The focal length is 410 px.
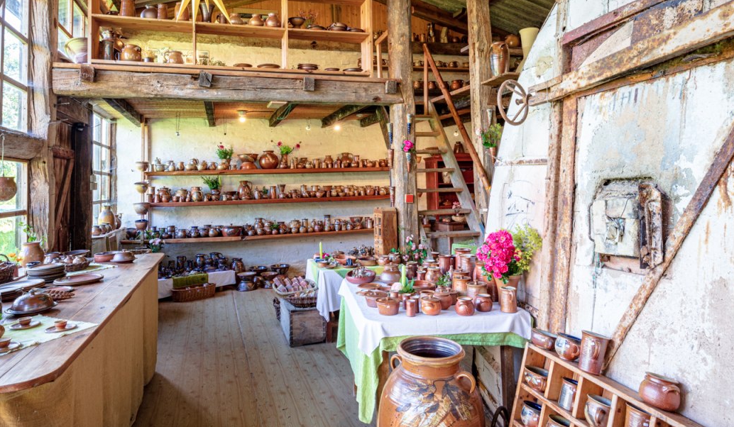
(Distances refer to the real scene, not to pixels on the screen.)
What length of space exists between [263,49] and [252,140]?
160 centimetres

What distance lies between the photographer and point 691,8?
1713mm

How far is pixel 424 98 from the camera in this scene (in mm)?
5195

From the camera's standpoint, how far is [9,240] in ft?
12.0

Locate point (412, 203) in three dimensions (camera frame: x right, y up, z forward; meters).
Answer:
(0.54, 0.13, 4.98)

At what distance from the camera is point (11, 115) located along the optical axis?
358 cm

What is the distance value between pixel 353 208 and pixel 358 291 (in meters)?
5.08

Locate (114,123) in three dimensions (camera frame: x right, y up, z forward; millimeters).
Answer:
(-4203, 1504, 6688)

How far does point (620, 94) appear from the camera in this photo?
206 cm

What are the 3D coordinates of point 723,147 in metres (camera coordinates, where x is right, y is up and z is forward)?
(1.35, 0.26, 1.59)

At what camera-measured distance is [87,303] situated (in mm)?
2361

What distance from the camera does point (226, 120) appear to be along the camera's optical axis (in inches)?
285

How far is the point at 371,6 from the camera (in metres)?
4.91

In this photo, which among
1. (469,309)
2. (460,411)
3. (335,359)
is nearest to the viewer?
(460,411)

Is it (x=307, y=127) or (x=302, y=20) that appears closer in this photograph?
(x=302, y=20)

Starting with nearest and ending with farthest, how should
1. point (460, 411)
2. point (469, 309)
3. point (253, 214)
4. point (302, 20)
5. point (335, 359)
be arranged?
1. point (460, 411)
2. point (469, 309)
3. point (335, 359)
4. point (302, 20)
5. point (253, 214)

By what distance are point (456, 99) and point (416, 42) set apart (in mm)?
1852

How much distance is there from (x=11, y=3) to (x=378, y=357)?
4.33m

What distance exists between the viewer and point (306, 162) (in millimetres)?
7295

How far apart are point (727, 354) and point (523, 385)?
0.89 meters

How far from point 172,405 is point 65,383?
5.58 ft

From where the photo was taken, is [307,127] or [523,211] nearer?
[523,211]
